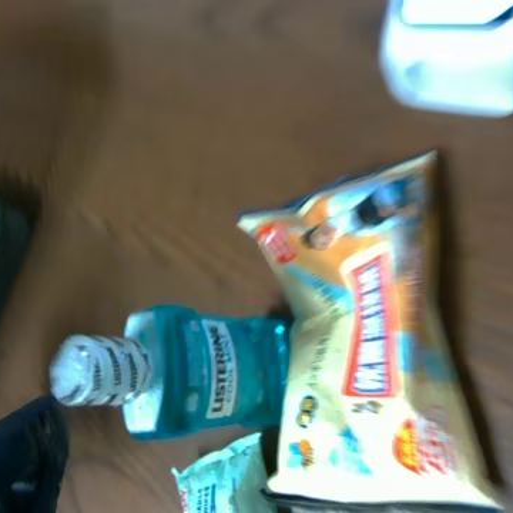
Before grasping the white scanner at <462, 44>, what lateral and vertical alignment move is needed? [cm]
Right by 10.1 cm; up by 7.1 cm.
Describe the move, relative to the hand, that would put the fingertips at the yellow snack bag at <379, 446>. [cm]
Right by 5.1 cm; down by 12.9 cm; forward by 11.4 cm.
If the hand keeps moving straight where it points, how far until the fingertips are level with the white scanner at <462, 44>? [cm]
About 22.0 cm.
